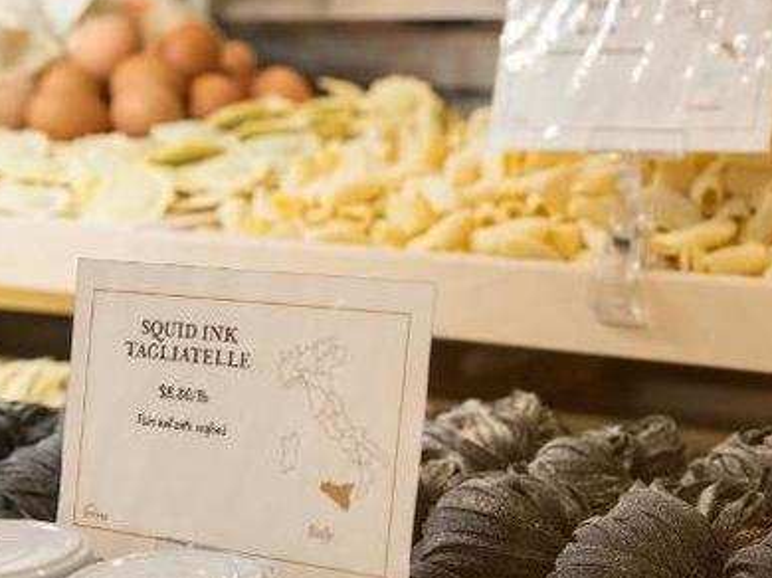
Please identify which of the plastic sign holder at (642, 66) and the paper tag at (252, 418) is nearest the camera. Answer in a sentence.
For the plastic sign holder at (642, 66) versus the paper tag at (252, 418), closer to the camera is the paper tag.
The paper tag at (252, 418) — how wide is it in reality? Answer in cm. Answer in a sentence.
Measured across, the paper tag at (252, 418) comes to 13 centimetres.
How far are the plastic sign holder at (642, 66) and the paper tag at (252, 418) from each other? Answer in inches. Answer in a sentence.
Measured in 3D, the distance from the plastic sign holder at (642, 66) to the paper tag at (252, 418) is 15 inches.
